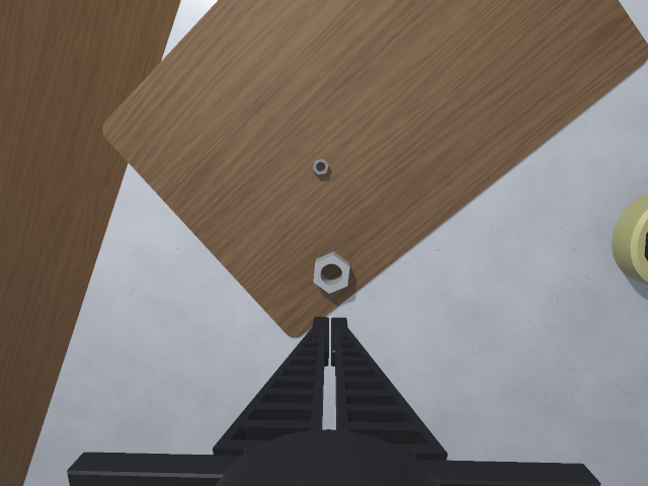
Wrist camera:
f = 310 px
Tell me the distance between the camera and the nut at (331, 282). 293 millimetres
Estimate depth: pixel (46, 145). 954 millimetres
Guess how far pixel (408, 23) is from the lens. 260 millimetres
